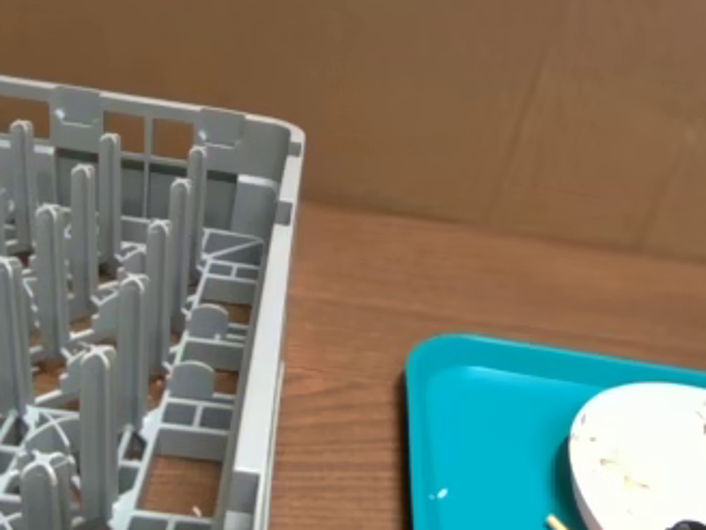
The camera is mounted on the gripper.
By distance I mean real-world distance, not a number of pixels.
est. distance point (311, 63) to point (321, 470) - 0.34 metres
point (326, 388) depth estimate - 0.39 metres
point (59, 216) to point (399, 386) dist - 0.21 metres
